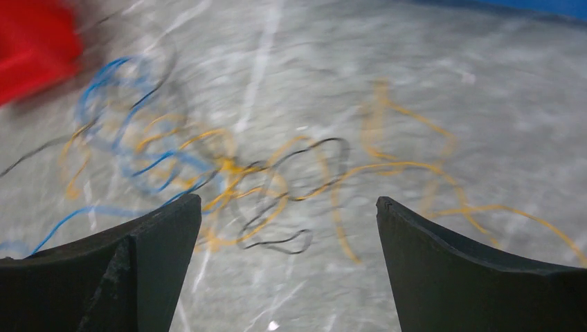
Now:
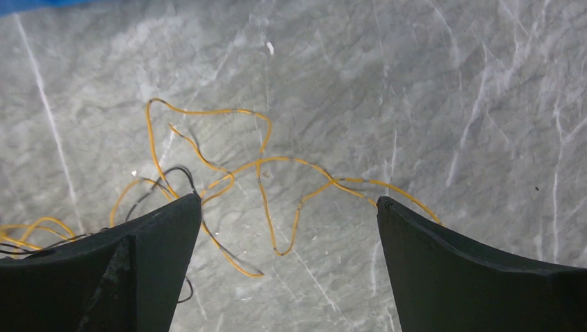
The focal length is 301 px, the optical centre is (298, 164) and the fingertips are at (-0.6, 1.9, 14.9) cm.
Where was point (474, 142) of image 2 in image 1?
out of view
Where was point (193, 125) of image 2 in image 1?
[372, 111]
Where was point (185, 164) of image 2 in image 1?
[348, 139]
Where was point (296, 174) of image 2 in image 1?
[438, 188]
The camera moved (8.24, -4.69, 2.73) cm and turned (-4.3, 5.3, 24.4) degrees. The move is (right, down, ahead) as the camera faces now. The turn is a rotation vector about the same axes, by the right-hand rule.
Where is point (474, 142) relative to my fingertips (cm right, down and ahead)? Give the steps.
Match in image 1: out of view, so can't triangulate
Depth: about 20.8 cm
Right of the camera = (x - centre x) * depth / focal length = (474 - 298) * 20.8 / 301 = 12.2 cm
Down from the camera = (y - centre y) * depth / focal length = (142 - 164) * 20.8 / 301 = -1.5 cm
Offset = (right, down, depth) - fingertips = (12.2, -1.5, 20.8) - (-0.6, 1.9, 14.9) = (12.8, -3.4, 5.9) cm
Between the fingers? no
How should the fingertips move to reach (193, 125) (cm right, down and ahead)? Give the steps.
Match in image 1: (372, 111)
Lens distortion: small
Corrected for the turn = (372, 111) rotated by (4.3, -5.3, -24.4) degrees = (312, 69)
Disparity in x = 312 - 193 = 119 px
Pixels from centre = 312 - 298 = 14 px
Depth = (focal length * move right - pixels from centre * move ahead) / disparity = (301 * 8.24 - 14 * 2.73) / 119 = (2480.24 - 38.22) / 119 = 2442.02 / 119 = 20.5 cm
Right of the camera = (x - centre x) * depth / focal length = (193 - 298) * 20.5 / 301 = -7.2 cm
Down from the camera = (y - centre y) * depth / focal length = (125 - 164) * 20.5 / 301 = -2.7 cm
Offset = (right, down, depth) - fingertips = (-7.2, -2.7, 20.5) - (-0.6, 1.9, 14.9) = (-6.6, -4.6, 5.6) cm
Between the fingers? no
